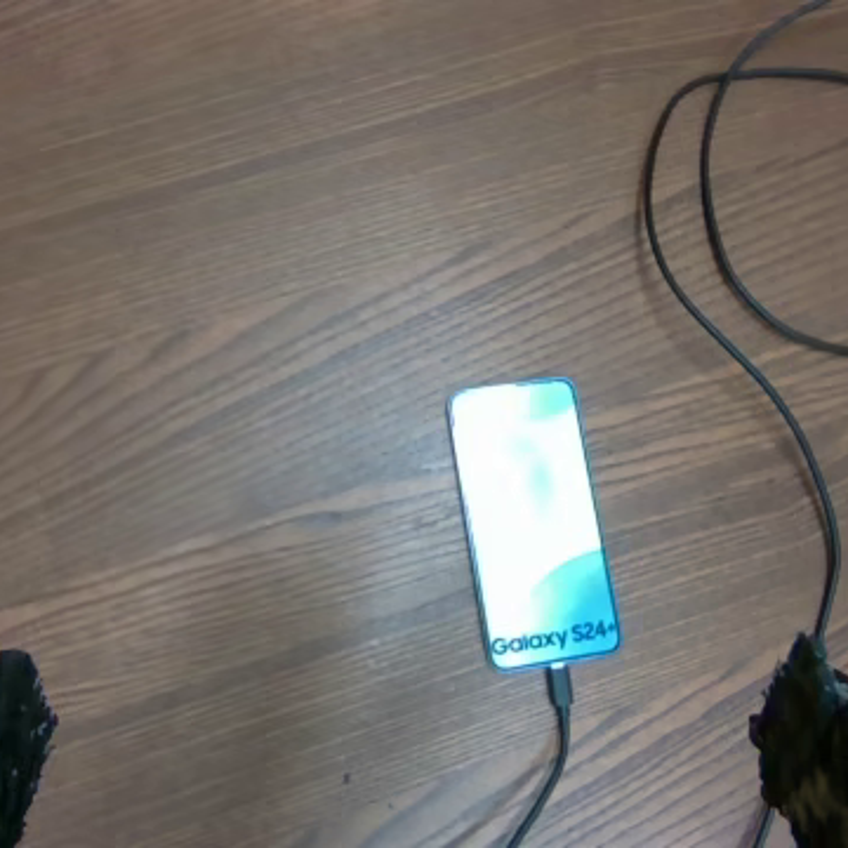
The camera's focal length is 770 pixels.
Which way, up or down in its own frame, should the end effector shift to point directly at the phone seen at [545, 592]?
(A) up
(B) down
B
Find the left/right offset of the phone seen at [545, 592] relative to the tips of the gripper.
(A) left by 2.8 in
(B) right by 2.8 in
B
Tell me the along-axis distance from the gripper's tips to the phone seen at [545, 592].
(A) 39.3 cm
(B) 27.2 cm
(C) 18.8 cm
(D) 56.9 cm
B
